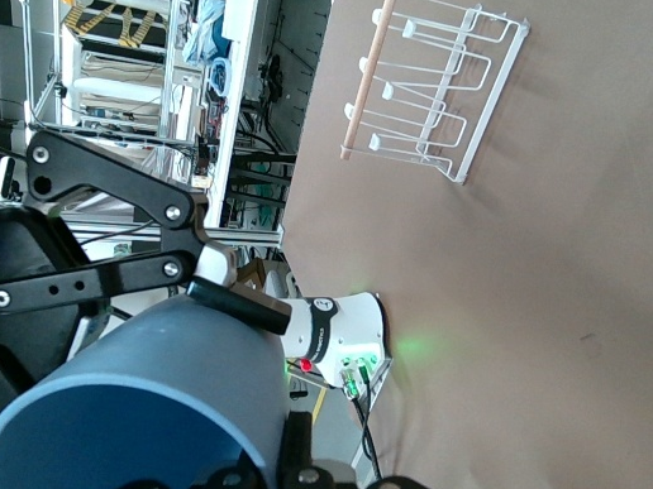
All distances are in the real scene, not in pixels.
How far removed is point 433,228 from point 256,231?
894 mm

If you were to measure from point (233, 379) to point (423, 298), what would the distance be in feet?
2.421

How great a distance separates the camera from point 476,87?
2.448ft

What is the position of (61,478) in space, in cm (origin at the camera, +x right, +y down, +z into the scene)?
(-8.4, 7.4, 14.9)

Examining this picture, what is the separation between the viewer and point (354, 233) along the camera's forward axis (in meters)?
1.109

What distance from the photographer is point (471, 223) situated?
2.433 feet

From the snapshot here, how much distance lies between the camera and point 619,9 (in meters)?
0.538

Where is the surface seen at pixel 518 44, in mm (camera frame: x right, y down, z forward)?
(258, -269, 670)

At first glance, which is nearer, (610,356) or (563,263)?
(610,356)

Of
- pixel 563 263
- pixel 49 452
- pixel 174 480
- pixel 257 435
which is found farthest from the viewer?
pixel 563 263

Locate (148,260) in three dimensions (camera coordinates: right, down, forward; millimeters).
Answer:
(-70, 7, 192)

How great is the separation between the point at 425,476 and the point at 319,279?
23.56 inches

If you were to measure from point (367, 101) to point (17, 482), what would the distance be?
1001mm

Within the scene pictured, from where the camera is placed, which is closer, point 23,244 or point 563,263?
point 23,244

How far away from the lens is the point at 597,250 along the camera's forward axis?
1.774ft

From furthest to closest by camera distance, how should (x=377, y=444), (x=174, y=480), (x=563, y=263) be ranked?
(x=377, y=444)
(x=563, y=263)
(x=174, y=480)

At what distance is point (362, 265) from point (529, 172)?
483 millimetres

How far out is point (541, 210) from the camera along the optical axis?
2.032 feet

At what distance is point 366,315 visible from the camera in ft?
3.123

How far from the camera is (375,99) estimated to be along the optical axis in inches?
39.94

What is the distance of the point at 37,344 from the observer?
193mm

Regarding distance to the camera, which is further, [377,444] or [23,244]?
[377,444]

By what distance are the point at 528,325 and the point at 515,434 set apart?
0.144 m
